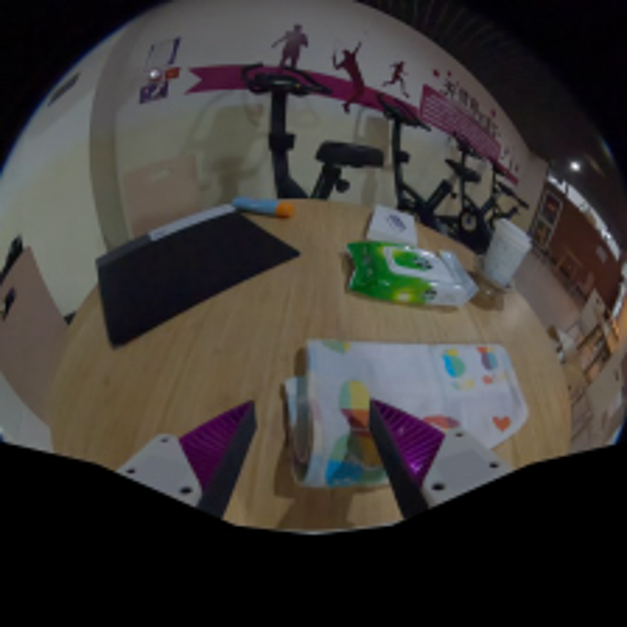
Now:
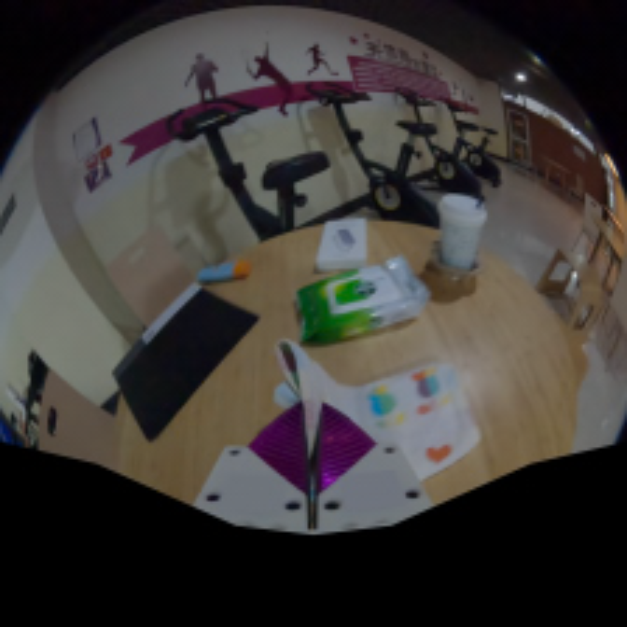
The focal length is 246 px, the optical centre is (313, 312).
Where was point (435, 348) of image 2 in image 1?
[474, 339]
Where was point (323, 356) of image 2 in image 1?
[371, 309]
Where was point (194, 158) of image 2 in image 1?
[248, 113]
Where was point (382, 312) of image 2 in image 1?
[437, 285]
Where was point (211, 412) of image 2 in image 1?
[218, 330]
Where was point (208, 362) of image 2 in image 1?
[228, 276]
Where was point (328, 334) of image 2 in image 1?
[381, 289]
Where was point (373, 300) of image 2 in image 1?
[430, 274]
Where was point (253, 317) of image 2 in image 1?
[293, 251]
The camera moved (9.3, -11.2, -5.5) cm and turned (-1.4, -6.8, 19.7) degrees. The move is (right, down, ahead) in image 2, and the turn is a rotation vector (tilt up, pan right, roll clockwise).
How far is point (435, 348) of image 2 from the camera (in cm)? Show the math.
Same point in image 1: (474, 339)
Lens distortion: too large to triangulate
Depth ≈ 33.8 cm
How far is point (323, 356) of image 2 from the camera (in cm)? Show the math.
Same point in image 1: (371, 309)
Lens distortion: small
With the camera's turn undone = (371, 309) rotated by (1.4, 6.8, -19.7) degrees = (397, 278)
Shift in y = 278 - 356 = -78 px
Pixels from centre = 278 - 312 = -34 px
Depth = (focal length × move down - pixels from centre × move ahead) / shift = (246 × (-11.2) - (-34) × (-5.5)) / (-78) = (-2755.2 - 187) / (-78) = -2942.2 / (-78) = 37.7 cm
